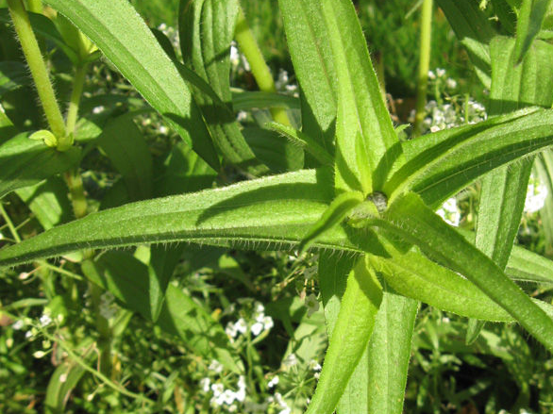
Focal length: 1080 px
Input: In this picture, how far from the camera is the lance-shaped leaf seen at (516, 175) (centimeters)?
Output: about 28.7 cm
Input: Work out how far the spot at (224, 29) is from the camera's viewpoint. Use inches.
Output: about 11.9 in
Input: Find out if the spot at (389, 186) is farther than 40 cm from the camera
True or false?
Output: false
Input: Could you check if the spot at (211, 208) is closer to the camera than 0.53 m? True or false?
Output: true
